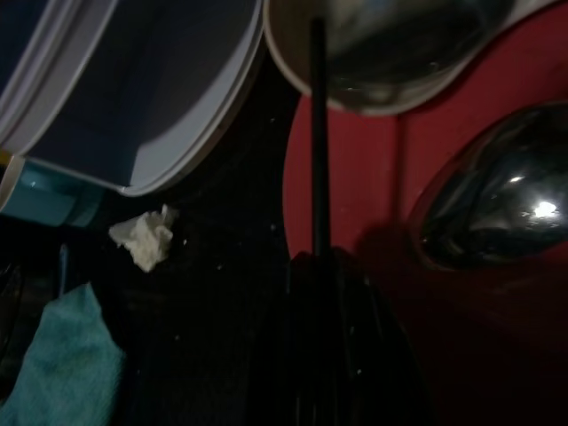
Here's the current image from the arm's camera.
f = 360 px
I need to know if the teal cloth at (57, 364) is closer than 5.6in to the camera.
No
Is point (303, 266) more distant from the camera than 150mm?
No
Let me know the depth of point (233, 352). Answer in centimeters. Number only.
20
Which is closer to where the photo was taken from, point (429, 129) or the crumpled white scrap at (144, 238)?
point (429, 129)
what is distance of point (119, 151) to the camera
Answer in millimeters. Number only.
309
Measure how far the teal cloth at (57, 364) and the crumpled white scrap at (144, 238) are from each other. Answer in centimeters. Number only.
14
